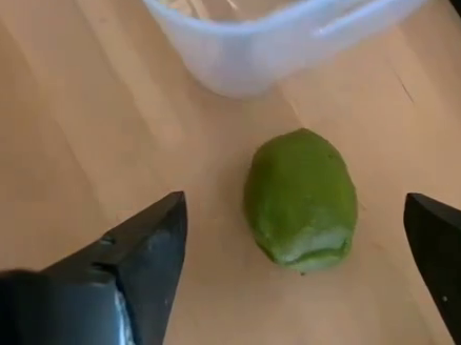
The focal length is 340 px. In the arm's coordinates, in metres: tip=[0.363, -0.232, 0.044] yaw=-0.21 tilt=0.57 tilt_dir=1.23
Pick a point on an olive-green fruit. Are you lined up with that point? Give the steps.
Olive-green fruit: pixel (301, 197)
Going straight down, the gripper lands at: (296, 215)
Gap right in the image ≈ 0.002 m
Gap up in the image ≈ 0.006 m
Image right, in the arm's axes = (cos(yaw), sin(yaw)) = (cos(-0.21), sin(-0.21)) = (0.978, -0.208)
Image up, in the arm's axes = (-sin(yaw), cos(yaw)) = (0.208, 0.978)
Move = gap right · image right + gap up · image up = 0.002 · (0.978, -0.208) + 0.006 · (0.208, 0.978) = (0.003, 0.005) m
Target = tip + move = (0.363, -0.232) + (0.003, 0.005) = (0.366, -0.227) m
Distance to move = √(0.003² + 0.005²) = 0.006 m
Lined up (within 0.02 m)? 0.006 < 0.02, so yes
